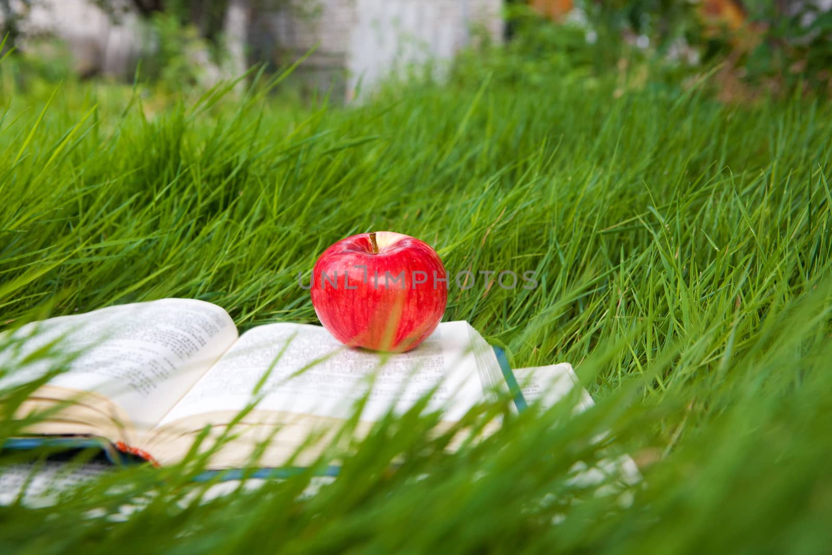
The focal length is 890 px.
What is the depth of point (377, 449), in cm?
30.7
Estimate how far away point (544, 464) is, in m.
0.299
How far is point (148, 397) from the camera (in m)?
0.410
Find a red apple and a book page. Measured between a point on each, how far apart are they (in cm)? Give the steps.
Red apple: pixel (379, 291), depth ≈ 46.4 cm
Book page: pixel (335, 374), depth ≈ 43.8 cm
Offset across the image ≈ 4.6 cm
Depth offset = 46.4 - 43.8 = 2.6 cm
Total distance = √(offset across the image² + depth offset²) = √(4.6² + 2.6²) = 5.3 cm
